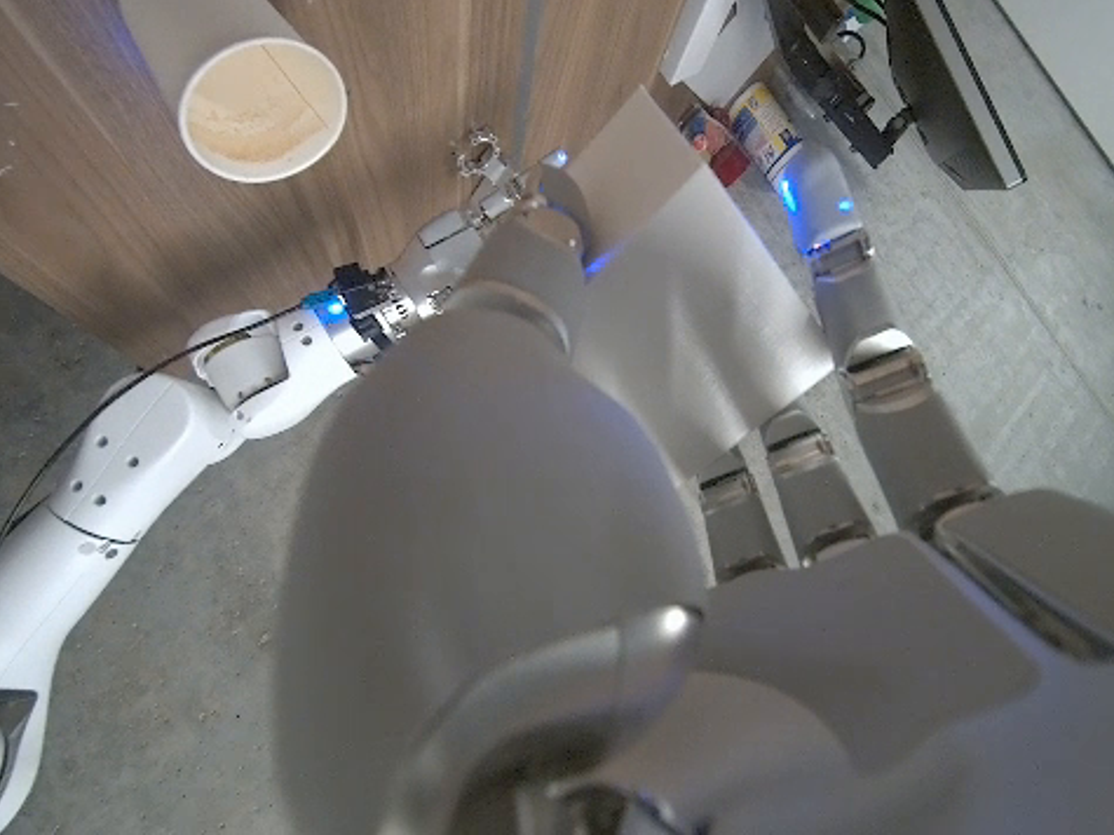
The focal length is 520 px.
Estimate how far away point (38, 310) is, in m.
0.751
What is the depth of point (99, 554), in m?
0.393
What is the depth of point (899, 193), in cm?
140.6
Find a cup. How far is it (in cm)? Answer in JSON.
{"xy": [249, 85], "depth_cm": 31.6}
